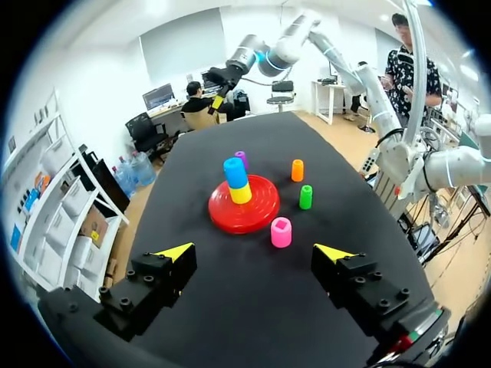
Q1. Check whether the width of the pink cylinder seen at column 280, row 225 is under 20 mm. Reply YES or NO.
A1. NO

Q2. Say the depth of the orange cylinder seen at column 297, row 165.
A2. I'd say 399 mm.

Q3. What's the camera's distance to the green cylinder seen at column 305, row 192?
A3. Its depth is about 327 mm.

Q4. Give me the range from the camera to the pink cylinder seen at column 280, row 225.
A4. Around 287 mm.

